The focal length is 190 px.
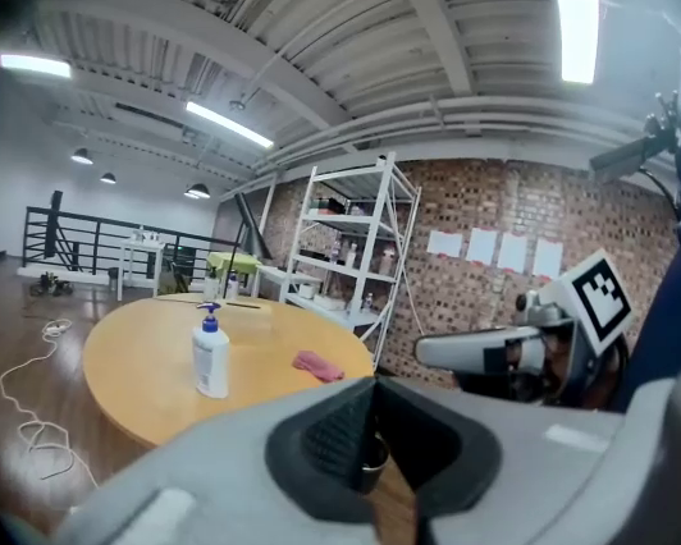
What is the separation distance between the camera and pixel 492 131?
4.197 ft

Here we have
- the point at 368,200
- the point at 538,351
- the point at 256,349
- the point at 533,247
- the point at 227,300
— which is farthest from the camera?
the point at 368,200

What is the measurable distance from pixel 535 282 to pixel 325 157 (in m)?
3.195

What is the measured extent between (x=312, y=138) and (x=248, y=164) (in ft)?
7.756

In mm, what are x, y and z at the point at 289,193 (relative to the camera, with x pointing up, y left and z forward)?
(1440, 943, 3423)

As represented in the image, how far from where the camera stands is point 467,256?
1379mm

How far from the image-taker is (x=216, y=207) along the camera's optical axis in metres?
5.245

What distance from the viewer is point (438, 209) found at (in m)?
1.584

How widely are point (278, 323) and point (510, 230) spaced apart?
171.6 centimetres

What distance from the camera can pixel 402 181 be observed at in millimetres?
1491

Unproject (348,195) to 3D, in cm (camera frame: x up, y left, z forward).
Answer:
(92.4, -8.5, 222.4)

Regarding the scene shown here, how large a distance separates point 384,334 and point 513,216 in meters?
1.553

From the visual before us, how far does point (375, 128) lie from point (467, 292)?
192.3 centimetres

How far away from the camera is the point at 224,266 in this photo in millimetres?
2421

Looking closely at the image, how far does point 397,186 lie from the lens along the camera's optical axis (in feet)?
4.944

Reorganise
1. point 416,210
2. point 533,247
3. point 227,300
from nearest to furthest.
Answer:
point 227,300, point 533,247, point 416,210

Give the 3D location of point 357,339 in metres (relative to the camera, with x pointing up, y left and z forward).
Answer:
(-0.289, -0.071, 0.797)

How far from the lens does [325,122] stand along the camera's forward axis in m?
1.936

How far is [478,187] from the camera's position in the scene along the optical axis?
4.449 feet

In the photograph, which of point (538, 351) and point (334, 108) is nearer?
point (538, 351)

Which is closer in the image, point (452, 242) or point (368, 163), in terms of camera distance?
point (452, 242)

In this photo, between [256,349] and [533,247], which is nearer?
[256,349]

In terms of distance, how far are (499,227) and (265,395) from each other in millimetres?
1781
